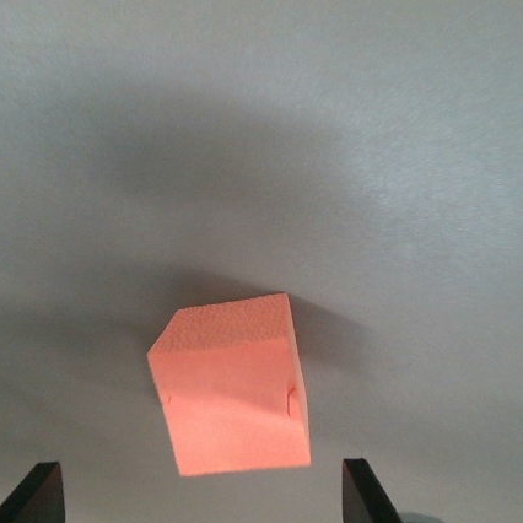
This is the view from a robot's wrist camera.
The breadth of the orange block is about 5.9 cm.
